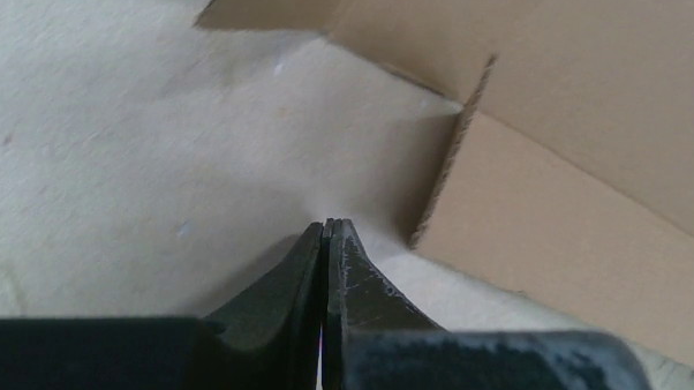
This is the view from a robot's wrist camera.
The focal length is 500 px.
### Based on this wrist cam shot, is the box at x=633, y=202 left of where the TCP is now?
No

### What advance is still needed to bring the fingertips level with the box?
2.0 inches

